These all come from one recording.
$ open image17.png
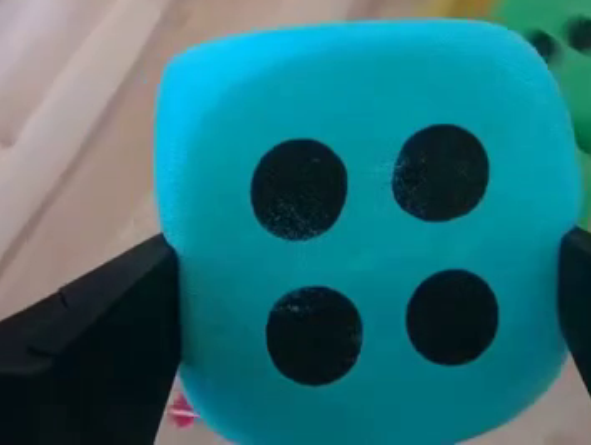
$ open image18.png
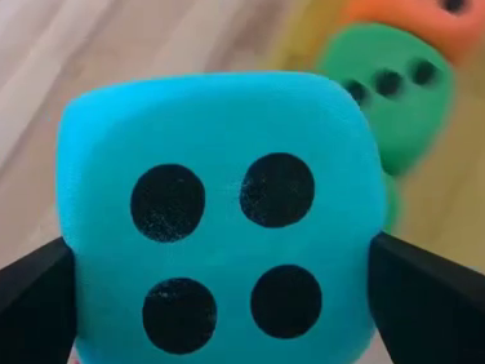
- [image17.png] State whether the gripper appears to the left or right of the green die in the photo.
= left
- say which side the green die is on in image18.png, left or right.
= right
